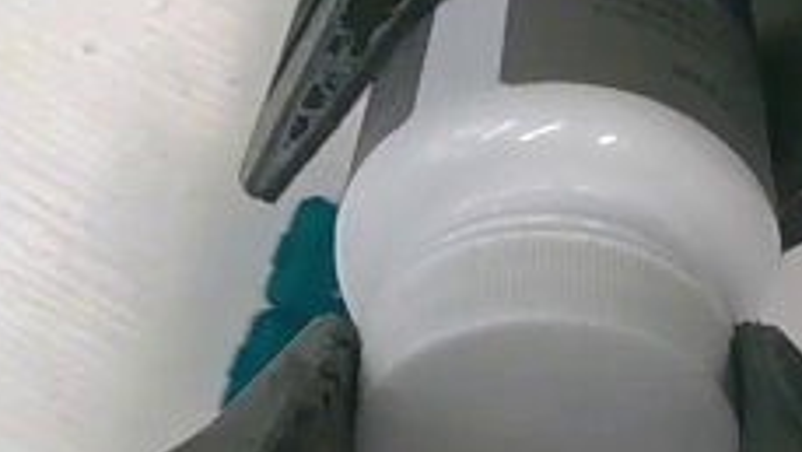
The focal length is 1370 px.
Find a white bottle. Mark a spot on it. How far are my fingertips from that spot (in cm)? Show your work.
Where the fingertips would meet: at (552, 357), depth ≈ 14.9 cm
White bottle: at (555, 247), depth ≈ 13.2 cm
Ahead = object depth - fingertip depth = 13.2 - 14.9 = -1.7 cm
Right of the fingertips ≈ 0.0 cm
Down from the fingertips ≈ -1.3 cm
Total distance = √(ahead² + right² + down²) = √((-1.7)² + 0.0² + (-1.3)²) = 2.1 cm
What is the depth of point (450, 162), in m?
0.141
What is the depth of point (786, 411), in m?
0.116
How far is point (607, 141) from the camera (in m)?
0.140
